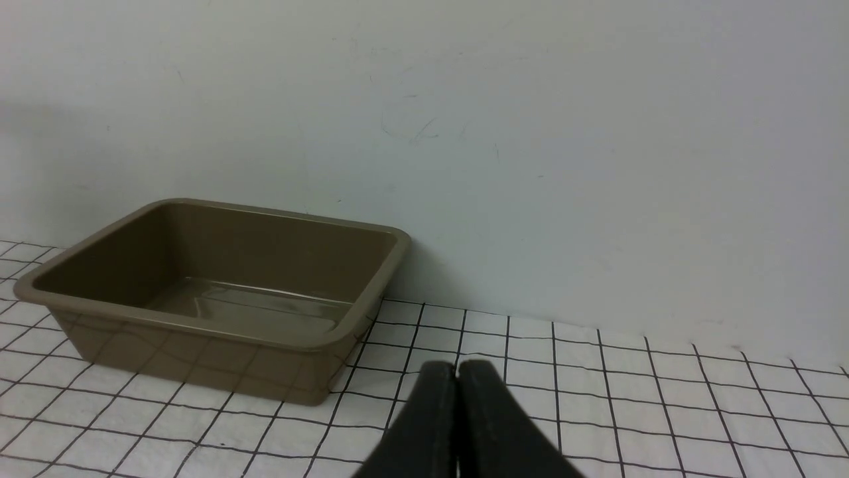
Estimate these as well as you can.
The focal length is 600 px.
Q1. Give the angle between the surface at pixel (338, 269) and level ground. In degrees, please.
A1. 89 degrees.

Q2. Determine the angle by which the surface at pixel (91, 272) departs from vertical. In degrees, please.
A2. 5 degrees.

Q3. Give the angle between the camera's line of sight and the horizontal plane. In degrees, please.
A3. 25 degrees.

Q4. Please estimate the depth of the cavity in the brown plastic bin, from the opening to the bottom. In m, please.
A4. 0.096 m.

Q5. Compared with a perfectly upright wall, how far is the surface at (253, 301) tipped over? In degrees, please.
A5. 90 degrees.

